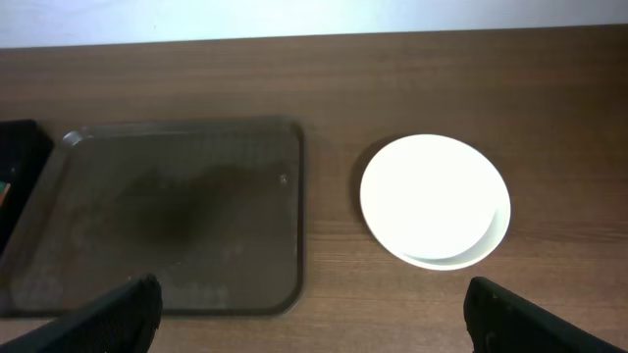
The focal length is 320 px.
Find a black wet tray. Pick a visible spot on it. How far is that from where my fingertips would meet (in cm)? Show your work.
Where the fingertips would meet: pixel (310, 292), depth ≈ 9.5 cm
Black wet tray: pixel (167, 199), depth ≈ 46.4 cm
Forward = object depth - fingertip depth = 46.4 - 9.5 = 36.9 cm
Right of the fingertips ≈ -21.0 cm
Down from the fingertips ≈ 0.1 cm
Total distance = √(forward² + right² + down²) = √(36.9² + (-21.0)² + 0.1²) = 42.5 cm
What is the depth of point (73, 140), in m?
0.527
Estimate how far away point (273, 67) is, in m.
0.594
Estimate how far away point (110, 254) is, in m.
0.427
